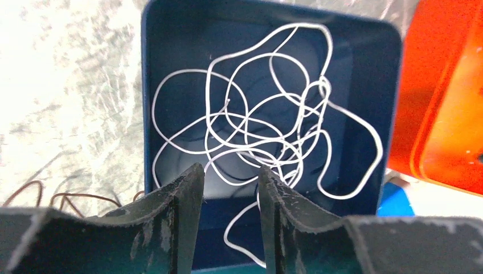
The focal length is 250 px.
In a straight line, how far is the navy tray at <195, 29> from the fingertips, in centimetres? Around 11.7cm, I'd say.
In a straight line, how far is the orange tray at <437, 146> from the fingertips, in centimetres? Around 27.2cm, I'd say.
